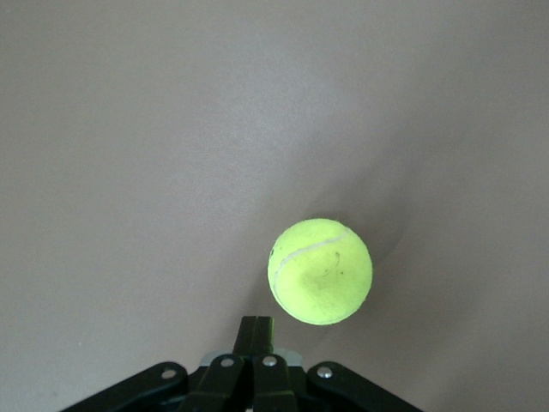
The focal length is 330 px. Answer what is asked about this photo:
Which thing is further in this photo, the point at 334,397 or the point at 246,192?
the point at 246,192

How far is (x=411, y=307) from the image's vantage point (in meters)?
0.247

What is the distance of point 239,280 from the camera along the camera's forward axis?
0.248m

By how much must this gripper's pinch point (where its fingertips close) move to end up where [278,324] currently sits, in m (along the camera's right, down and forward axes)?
(0.011, 0.024, 0.086)

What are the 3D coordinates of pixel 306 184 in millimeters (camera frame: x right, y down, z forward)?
(21, -19, 241)

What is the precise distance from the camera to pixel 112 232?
247 millimetres

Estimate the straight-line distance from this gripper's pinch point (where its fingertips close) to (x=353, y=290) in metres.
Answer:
0.069

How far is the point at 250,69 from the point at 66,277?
207 millimetres

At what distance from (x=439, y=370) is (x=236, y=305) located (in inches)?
6.37

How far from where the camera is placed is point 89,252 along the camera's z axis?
0.815 feet

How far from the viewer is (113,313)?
25.2 cm

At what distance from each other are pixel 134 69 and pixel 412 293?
0.261 m

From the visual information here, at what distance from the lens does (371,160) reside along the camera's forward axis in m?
0.239

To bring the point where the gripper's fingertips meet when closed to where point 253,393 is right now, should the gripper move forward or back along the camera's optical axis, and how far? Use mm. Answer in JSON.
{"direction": "back", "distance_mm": 69}

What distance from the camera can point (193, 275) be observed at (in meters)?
0.248

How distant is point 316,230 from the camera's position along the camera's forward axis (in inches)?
8.17

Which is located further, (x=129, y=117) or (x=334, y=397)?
(x=129, y=117)

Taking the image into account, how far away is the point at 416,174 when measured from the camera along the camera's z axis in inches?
9.41

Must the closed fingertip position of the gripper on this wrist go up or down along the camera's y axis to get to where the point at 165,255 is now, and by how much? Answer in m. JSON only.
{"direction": "up", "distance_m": 0.028}

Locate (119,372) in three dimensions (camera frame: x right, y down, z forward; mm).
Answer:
(-122, 126, 255)

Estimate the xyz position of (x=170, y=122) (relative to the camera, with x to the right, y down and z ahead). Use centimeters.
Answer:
(-7.7, -6.3, 24.0)

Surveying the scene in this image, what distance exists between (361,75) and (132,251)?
21.1 cm

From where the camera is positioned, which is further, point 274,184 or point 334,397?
point 274,184

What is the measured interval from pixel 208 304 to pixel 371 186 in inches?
5.86

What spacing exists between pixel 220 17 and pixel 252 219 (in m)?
0.145
